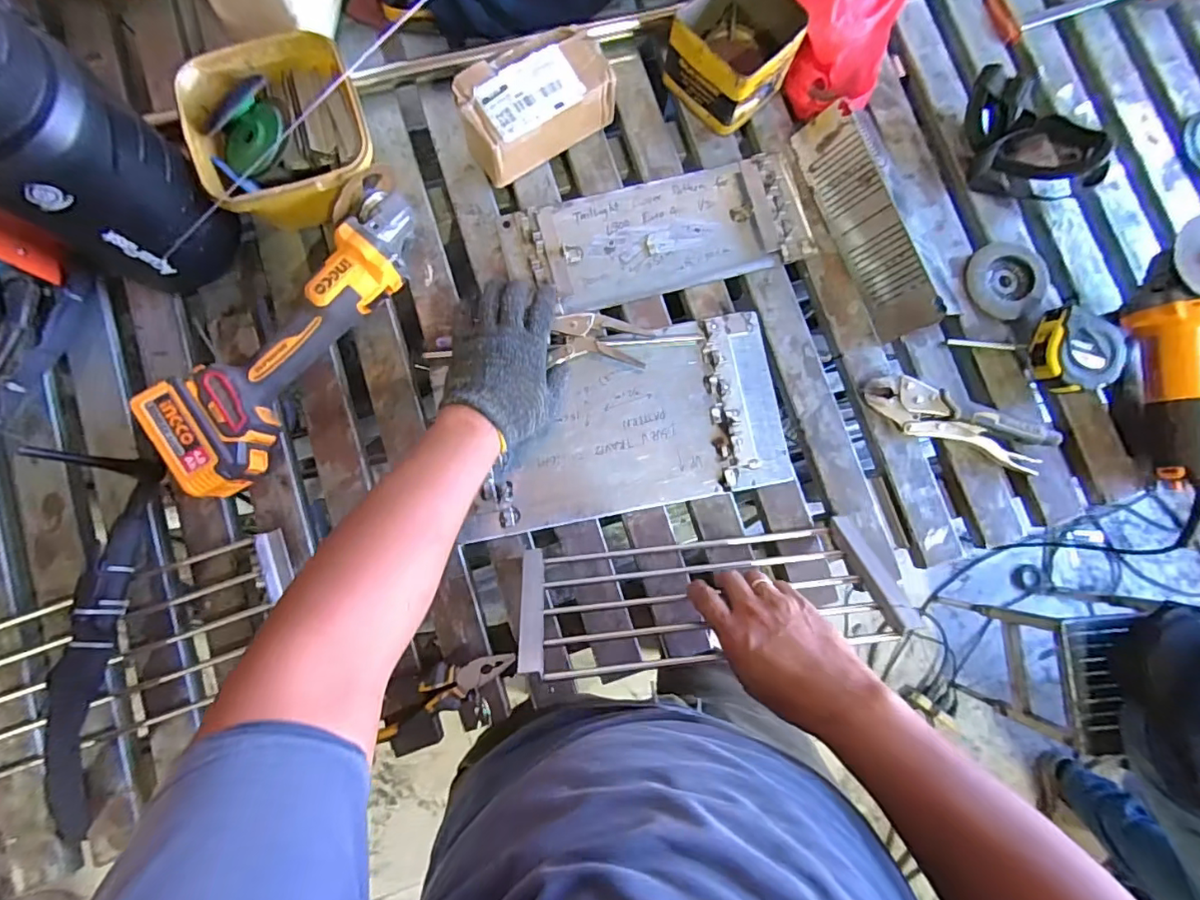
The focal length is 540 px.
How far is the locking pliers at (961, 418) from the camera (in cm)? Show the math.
Edge pixels: (869, 378), (1057, 447)
Actual size across the line of sight ≈ 22.7 cm
Apparent size = √((1057 − 869)² + (447 − 378)²) = 200 px
Depth = focal length × actual size ÷ apparent size = 540 × 22.7 ÷ 200 = 61.3 cm
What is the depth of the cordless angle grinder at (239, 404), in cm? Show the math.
Edge pixels: (157, 455), (413, 214)
Actual size across the line of sight ≈ 37.3 cm
Apparent size = √((413 − 157)² + (455 − 214)²) = 352 px
Depth = focal length × actual size ÷ apparent size = 540 × 37.3 ÷ 352 = 57.2 cm
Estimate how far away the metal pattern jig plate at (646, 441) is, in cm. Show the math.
Edge pixels: (462, 536), (793, 472)
Actual size across the line of sight ≈ 38.1 cm
Apparent size = √((793 − 462)² + (536 − 472)²) = 337 px
Depth = focal length × actual size ÷ apparent size = 540 × 38.1 ÷ 337 = 61.1 cm
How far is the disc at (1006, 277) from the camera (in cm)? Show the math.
Edge pixels: (963, 282), (1049, 282)
Actual size across the line of sight ≈ 10.3 cm
Apparent size = 1049 − 963 = 86 px
Depth = focal length × actual size ÷ apparent size = 540 × 10.3 ÷ 86 = 64.7 cm
